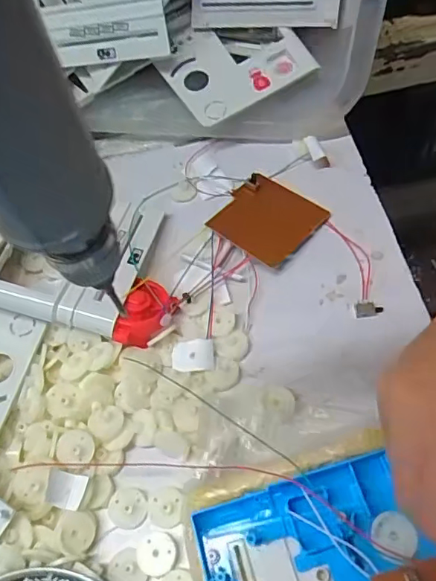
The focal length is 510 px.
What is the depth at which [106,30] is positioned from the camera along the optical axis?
0.42 m

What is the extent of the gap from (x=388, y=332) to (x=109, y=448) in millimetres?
201

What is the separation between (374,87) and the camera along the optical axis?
0.51 metres

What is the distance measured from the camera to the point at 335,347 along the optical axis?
352mm

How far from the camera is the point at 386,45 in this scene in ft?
1.59

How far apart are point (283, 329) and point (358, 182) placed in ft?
0.48

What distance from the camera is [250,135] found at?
0.44 metres

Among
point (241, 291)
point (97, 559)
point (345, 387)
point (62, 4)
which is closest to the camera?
point (97, 559)

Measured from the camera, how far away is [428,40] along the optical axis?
481 millimetres

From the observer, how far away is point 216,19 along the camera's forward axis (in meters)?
0.44

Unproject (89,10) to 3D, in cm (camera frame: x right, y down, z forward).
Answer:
(-10.5, -22.9, 41.6)

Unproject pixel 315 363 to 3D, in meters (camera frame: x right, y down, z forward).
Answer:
(0.066, 0.049, 0.348)

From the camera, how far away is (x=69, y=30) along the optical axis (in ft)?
1.39

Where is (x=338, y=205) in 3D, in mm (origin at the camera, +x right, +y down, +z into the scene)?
(95, -67, 407)

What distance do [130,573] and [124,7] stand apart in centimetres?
40.7

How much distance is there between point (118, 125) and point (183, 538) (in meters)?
0.35

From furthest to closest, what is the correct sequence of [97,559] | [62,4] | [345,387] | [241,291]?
1. [62,4]
2. [241,291]
3. [345,387]
4. [97,559]

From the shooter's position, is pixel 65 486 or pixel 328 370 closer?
pixel 65 486

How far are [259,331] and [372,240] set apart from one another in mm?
114

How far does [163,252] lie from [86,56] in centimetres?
18.3

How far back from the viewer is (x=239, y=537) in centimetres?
27.0

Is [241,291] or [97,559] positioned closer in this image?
[97,559]

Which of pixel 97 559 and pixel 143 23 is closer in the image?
pixel 97 559
